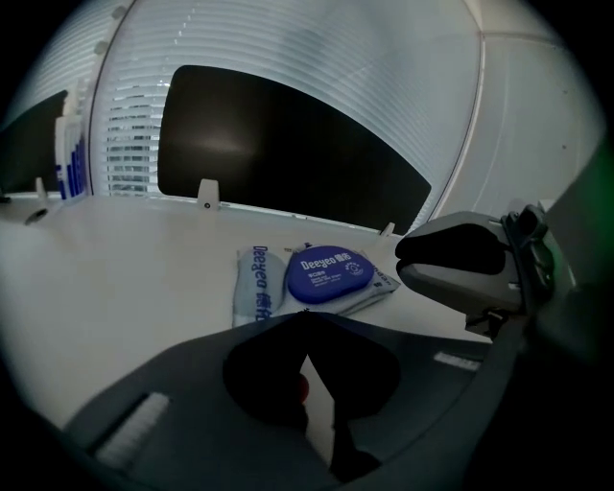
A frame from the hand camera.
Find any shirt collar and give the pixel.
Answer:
This photo doesn't show any shirt collar.
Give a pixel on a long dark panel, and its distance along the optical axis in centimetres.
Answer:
(287, 144), 24.0 cm
